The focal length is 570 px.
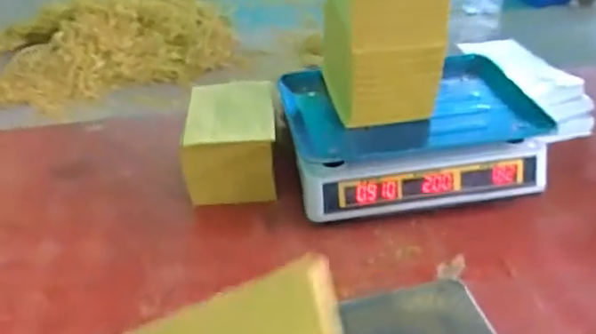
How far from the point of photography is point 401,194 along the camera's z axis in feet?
2.368

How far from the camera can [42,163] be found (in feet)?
2.957

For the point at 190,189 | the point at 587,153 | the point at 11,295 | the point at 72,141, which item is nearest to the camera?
the point at 11,295

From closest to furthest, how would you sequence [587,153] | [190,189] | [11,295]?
[11,295]
[190,189]
[587,153]

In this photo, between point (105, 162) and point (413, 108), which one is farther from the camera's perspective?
point (105, 162)

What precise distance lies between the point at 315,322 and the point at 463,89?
0.657 metres

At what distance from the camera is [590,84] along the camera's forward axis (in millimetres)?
967

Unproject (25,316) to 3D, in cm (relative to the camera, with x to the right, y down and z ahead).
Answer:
(-30.9, 17.0, 64.9)

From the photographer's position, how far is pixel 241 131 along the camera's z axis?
29.48 inches

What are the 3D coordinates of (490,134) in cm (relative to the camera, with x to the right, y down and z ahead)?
(24.7, -4.2, 73.5)

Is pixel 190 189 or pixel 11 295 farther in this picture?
pixel 190 189

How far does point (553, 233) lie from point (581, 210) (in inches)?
2.59

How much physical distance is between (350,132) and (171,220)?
0.890 ft

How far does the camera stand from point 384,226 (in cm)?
73.5

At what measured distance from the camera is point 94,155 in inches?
35.63

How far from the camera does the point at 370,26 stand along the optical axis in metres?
0.677

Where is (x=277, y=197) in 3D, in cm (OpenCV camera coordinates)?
(-2.8, 4.2, 77.9)

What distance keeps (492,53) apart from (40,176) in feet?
2.411

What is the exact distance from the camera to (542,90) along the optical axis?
0.878 meters

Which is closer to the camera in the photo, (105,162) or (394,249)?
(394,249)

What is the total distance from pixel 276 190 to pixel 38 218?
0.332 meters

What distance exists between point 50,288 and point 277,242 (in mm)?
278

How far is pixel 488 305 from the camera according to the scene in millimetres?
624
